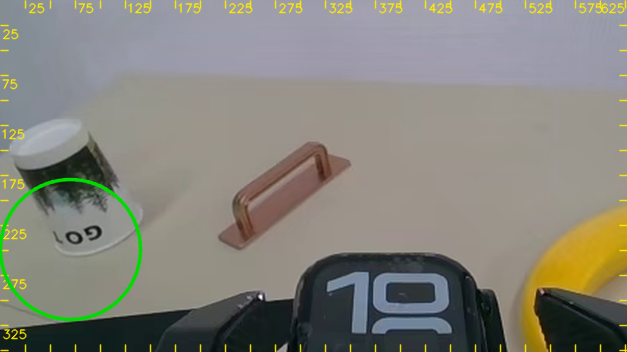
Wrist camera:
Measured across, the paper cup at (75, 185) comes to 6.4 centimeters.
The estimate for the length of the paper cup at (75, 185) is 11.3 centimeters.
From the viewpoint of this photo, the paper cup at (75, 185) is 43.5 centimeters away.
